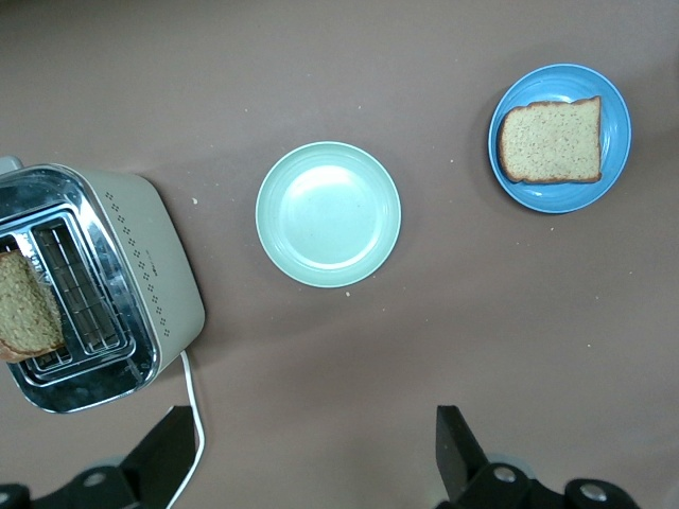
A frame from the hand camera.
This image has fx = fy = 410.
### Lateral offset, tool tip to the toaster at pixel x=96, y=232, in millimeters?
It comes to 233 millimeters left.

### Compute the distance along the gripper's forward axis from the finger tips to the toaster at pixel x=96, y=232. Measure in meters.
Roughly 0.244 meters ahead of the tips.

